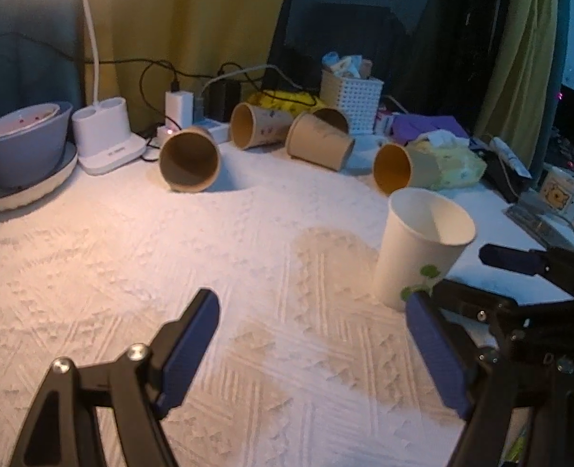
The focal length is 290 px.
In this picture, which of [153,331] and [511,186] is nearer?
[153,331]

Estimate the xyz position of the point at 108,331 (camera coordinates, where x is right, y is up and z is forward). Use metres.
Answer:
(-0.127, -0.070, 0.171)

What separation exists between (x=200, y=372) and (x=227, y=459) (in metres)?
0.060

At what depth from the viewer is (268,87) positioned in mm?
531

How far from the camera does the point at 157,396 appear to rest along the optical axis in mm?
66

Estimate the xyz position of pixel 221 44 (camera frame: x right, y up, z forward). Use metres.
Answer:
(-0.113, 0.304, 0.395)

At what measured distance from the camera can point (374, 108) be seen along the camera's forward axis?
1.727 feet

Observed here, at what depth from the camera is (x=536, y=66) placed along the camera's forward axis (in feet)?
2.186

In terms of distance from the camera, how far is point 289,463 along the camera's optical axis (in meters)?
0.126

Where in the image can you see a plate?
[39,190]

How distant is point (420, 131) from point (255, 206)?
1.350 ft

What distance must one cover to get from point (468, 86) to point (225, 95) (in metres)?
0.956

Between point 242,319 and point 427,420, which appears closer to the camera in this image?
point 427,420

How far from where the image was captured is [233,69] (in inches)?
16.79

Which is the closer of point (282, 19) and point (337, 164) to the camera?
point (337, 164)

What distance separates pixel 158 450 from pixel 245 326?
0.156 metres

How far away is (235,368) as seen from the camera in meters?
0.172

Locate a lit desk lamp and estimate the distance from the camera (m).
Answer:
(105,134), 0.345 m

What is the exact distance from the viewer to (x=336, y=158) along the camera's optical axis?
384 mm
